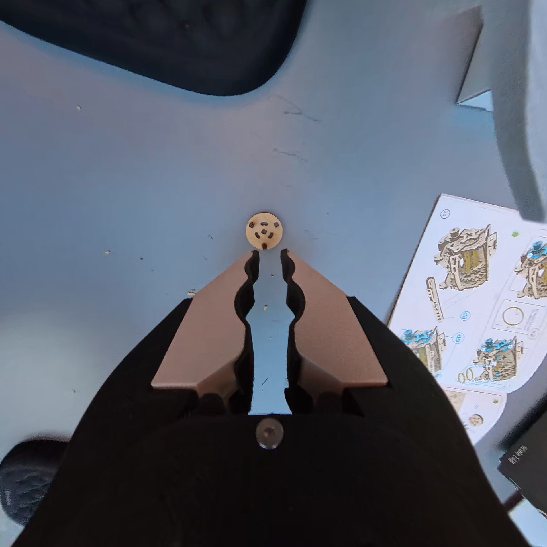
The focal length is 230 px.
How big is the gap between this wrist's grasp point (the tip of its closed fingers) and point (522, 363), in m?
0.242

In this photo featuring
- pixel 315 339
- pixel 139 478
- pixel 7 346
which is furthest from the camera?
pixel 7 346

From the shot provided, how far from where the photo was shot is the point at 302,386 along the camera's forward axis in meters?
0.075

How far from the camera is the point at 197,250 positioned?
16.8 centimetres

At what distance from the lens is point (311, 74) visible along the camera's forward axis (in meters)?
0.133

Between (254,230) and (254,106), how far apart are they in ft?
0.243

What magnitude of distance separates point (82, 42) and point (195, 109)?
58 millimetres

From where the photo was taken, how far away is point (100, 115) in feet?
0.452

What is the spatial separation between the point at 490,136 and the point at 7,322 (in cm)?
37.5

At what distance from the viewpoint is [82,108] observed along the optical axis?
13.6cm

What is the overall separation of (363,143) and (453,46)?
66 millimetres

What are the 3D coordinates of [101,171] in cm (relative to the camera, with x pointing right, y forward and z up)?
(-11.1, 14.8, 6.6)

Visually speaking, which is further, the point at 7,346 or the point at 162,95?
the point at 7,346

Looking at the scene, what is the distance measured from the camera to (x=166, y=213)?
0.519 feet

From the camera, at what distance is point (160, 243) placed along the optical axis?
0.165 meters

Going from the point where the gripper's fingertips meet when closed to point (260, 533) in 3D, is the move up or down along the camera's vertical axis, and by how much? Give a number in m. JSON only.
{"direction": "down", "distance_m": 0.056}

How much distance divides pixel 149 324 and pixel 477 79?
0.266m

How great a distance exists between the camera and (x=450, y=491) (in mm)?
42

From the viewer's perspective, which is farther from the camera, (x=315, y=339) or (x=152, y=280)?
(x=152, y=280)

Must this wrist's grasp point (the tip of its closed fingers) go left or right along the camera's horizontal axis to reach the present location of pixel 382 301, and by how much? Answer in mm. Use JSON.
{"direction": "right", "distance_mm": 89}

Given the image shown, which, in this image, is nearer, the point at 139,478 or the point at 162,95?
the point at 139,478

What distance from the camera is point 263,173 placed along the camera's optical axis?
0.495 ft

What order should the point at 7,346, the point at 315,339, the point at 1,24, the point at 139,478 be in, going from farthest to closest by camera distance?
the point at 7,346
the point at 1,24
the point at 315,339
the point at 139,478

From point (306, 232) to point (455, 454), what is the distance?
13.5 centimetres

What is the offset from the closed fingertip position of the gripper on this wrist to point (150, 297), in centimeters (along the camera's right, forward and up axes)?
(-9.5, 2.6, -3.2)

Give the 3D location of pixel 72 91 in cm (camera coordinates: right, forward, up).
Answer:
(-11.7, 13.3, 10.6)

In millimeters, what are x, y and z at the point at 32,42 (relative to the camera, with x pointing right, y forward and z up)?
(-132, 126, 127)
